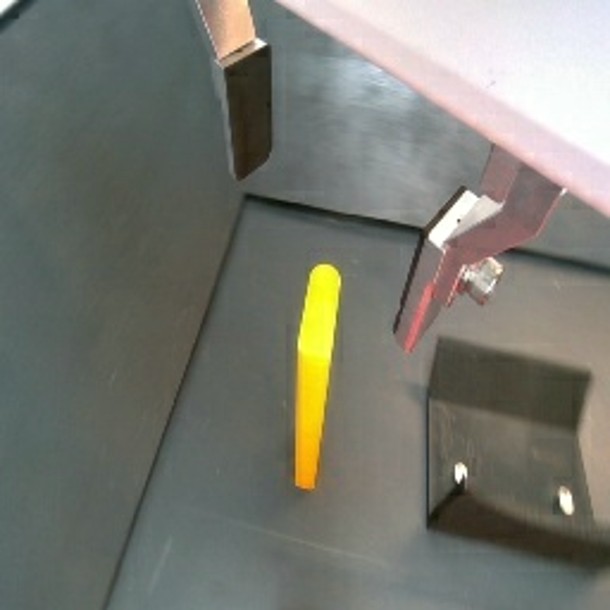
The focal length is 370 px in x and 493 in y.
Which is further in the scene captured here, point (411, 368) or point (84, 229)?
point (411, 368)

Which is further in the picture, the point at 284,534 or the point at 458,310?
the point at 458,310

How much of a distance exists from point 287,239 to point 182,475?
20.3 centimetres

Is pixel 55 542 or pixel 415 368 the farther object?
pixel 415 368

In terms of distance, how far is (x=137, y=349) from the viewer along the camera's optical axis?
0.948 ft

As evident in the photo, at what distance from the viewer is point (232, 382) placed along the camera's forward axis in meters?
0.321

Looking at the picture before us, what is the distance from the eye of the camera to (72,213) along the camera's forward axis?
0.270 m

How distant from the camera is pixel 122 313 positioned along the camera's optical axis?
0.938 ft

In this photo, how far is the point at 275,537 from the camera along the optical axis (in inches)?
10.51

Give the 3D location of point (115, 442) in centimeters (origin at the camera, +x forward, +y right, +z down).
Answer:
(26.5, -13.0, 7.2)

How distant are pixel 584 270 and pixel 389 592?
1.052ft

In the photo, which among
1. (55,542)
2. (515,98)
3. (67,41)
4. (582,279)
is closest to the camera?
(515,98)

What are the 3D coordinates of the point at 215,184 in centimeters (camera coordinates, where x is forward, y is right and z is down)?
(38.5, -8.5, -9.5)

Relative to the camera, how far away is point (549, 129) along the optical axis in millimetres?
62

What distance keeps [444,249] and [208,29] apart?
0.092 meters

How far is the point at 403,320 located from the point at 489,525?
0.179m

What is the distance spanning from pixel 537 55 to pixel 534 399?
11.52 inches

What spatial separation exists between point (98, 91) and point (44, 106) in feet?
0.151

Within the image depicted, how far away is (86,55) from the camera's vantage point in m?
0.299

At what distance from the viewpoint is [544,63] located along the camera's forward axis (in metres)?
0.060

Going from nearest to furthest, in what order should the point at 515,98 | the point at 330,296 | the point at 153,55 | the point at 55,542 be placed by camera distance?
1. the point at 515,98
2. the point at 330,296
3. the point at 55,542
4. the point at 153,55

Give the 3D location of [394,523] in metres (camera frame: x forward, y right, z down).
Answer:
(0.272, 0.071, 0.119)

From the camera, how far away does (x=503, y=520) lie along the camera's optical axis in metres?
0.230
